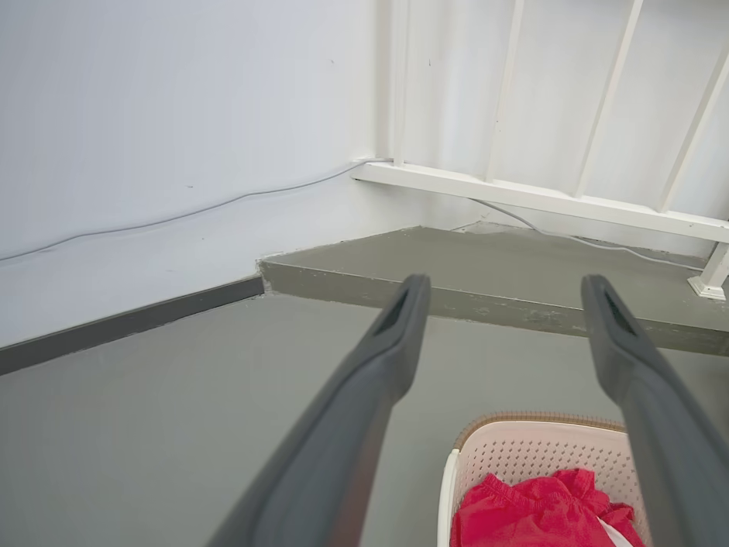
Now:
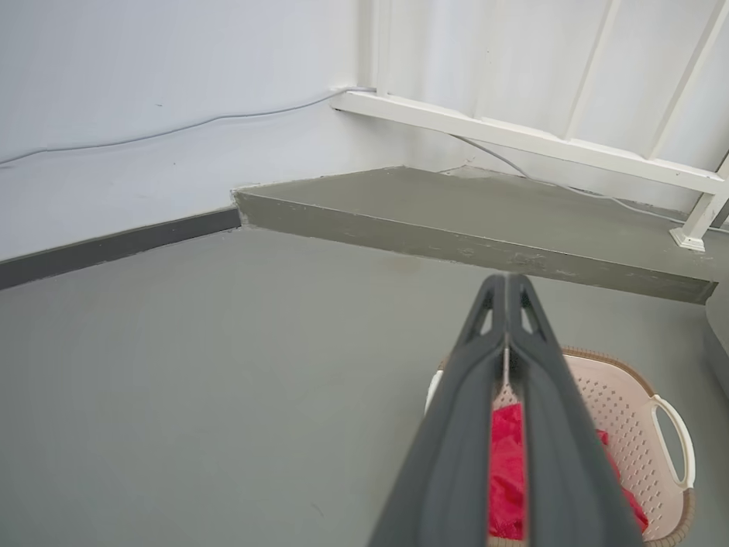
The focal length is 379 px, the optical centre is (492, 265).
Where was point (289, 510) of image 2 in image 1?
out of view
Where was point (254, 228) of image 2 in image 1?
[277, 294]
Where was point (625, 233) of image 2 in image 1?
[642, 284]
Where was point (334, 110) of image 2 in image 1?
[354, 180]
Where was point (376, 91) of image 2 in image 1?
[393, 161]
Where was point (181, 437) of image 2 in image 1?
[200, 516]
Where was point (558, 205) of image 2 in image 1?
[573, 258]
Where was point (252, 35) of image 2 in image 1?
[277, 119]
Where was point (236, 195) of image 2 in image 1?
[261, 264]
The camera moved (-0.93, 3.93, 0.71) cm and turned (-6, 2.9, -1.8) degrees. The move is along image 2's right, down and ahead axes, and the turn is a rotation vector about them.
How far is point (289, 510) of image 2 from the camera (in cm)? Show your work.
In image 1: out of view, so can't triangulate
Depth ~ 41.7 cm
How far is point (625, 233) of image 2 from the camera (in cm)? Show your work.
In image 1: (642, 284)
Lens distortion: small
Corrected for the turn = (642, 284) rotated by (6, -2.9, 1.8) degrees = (620, 249)
Shift in y = 249 - 233 = 16 px
Pixels from centre = 249 - 265 = -16 px
Depth = (focal length * move down - pixels from centre * move ahead) / shift = (379 * 3.93 - (-16) * 0.71) / 16 = (1489.47 - (-11.36)) / 16 = 1500.83 / 16 = 93.8 cm
